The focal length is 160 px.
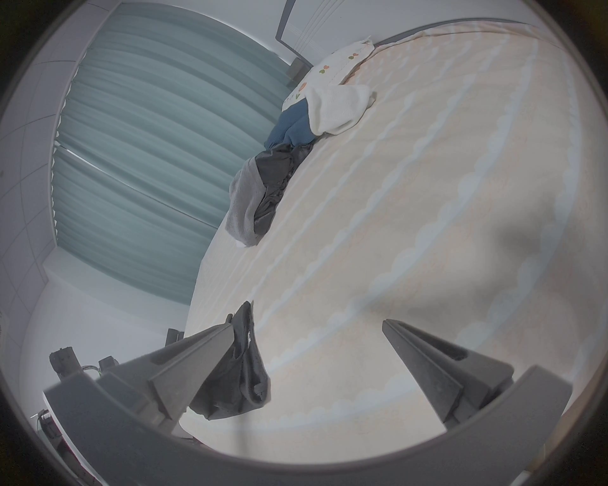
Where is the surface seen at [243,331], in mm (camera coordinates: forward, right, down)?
(264, -109, 158)

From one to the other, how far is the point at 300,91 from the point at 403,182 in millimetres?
656

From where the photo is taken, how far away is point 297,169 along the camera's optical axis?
39.9cm

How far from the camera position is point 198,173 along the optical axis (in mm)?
1298

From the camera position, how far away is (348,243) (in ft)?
0.60

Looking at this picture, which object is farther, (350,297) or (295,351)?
(295,351)

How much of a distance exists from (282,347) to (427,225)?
0.21 metres

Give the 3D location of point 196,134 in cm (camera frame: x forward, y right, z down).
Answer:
(109.2, -91.7, -93.0)

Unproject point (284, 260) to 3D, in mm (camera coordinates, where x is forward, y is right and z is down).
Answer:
(271, -32, 28)

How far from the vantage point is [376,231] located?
6.19 inches

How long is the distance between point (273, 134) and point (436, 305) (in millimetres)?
471

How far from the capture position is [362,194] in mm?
193

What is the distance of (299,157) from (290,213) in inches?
6.91

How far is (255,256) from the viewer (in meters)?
0.38

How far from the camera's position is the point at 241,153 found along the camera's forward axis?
131.9 cm

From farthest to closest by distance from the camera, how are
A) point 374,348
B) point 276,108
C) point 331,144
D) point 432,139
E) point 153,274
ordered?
point 153,274, point 276,108, point 331,144, point 432,139, point 374,348

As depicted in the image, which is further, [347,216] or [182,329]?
[182,329]

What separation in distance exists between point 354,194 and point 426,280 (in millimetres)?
137

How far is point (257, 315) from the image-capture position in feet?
0.89

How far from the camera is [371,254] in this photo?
15.3cm

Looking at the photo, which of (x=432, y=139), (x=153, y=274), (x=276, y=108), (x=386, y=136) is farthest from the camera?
(x=153, y=274)

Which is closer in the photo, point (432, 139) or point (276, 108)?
point (432, 139)

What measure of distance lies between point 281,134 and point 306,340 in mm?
431
